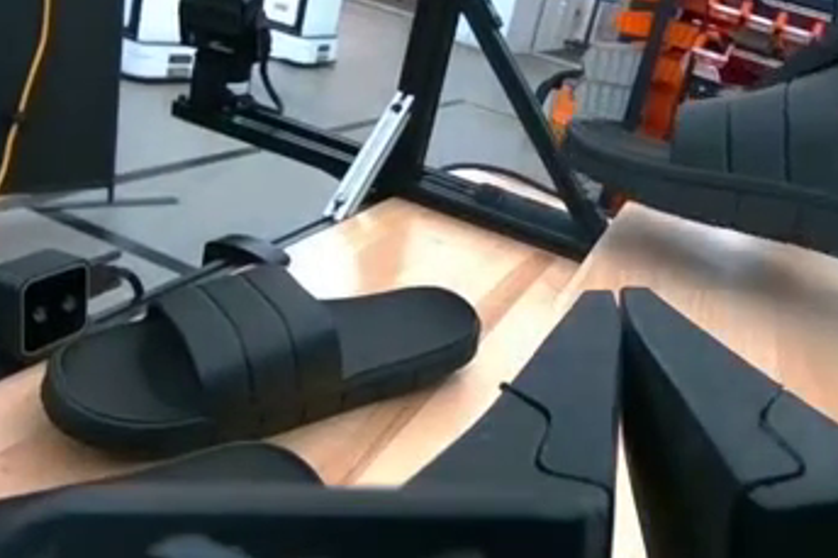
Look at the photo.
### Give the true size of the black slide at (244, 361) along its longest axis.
About 0.244 meters.

